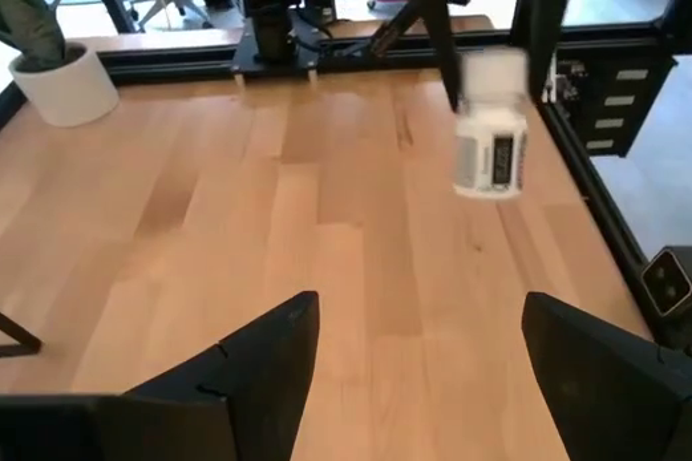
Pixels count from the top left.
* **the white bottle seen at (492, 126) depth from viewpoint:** 21.5 cm
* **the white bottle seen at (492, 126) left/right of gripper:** right
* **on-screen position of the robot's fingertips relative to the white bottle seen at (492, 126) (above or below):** below
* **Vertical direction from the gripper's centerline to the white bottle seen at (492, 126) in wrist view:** up
